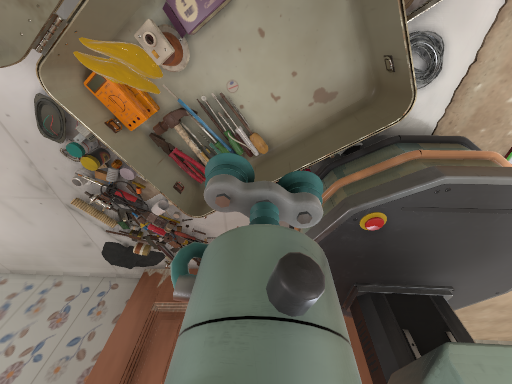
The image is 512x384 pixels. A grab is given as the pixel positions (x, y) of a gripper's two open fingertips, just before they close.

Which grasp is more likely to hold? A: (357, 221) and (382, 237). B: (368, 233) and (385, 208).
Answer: B

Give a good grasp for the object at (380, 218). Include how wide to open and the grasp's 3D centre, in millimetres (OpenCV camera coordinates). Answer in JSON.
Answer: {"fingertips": [[371, 210], [372, 232]], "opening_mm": 63, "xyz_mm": [219, 57, 374]}

